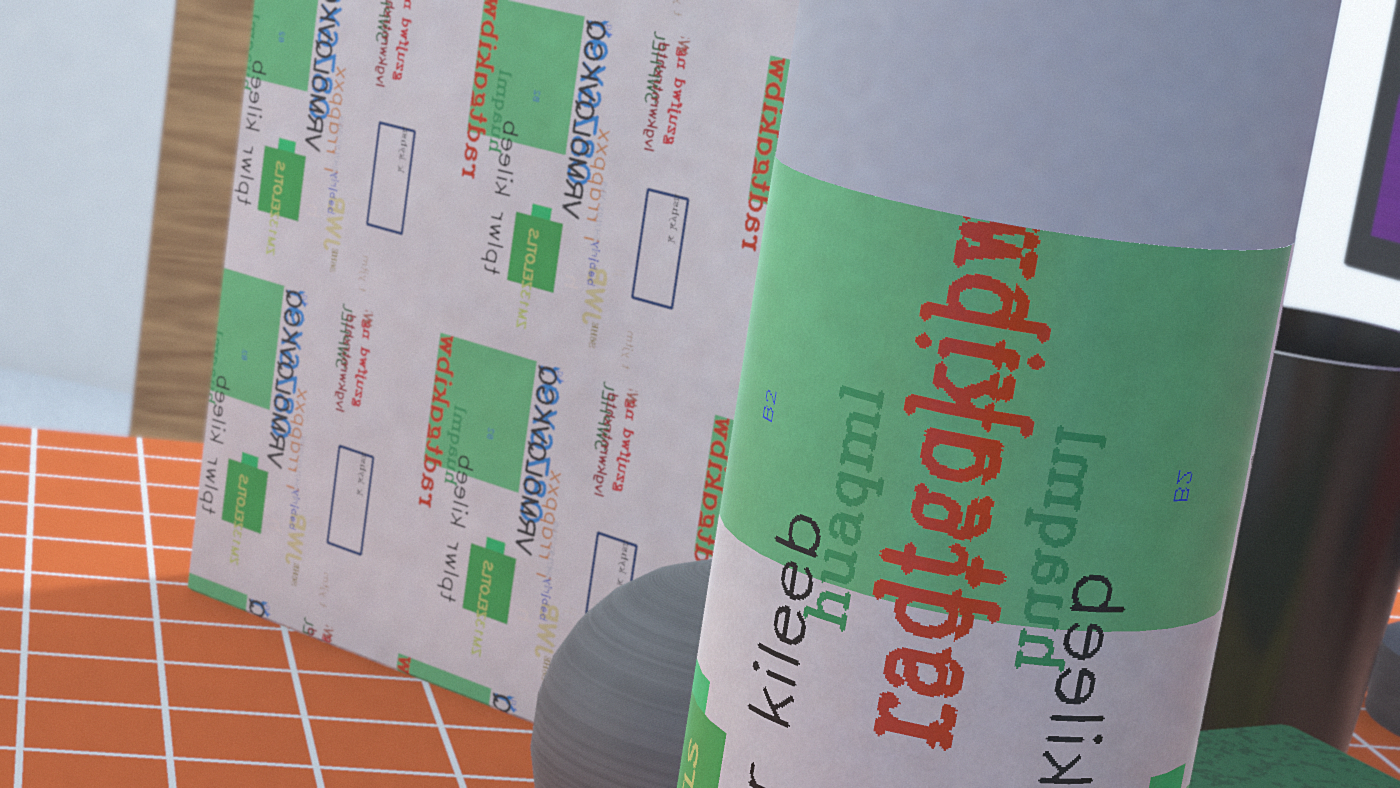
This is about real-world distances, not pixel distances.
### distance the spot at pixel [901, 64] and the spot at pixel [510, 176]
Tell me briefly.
Somewhere around 0.228 meters.

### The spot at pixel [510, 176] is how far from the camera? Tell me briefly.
About 0.588 meters from the camera.

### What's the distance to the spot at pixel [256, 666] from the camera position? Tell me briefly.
Maybe 0.608 meters.

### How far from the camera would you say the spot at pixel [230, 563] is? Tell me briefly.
It's roughly 0.645 meters from the lens.

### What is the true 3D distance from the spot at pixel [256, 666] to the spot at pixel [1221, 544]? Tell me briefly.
It's about 0.278 meters.

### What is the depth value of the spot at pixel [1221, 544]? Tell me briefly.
Approximately 0.393 meters.

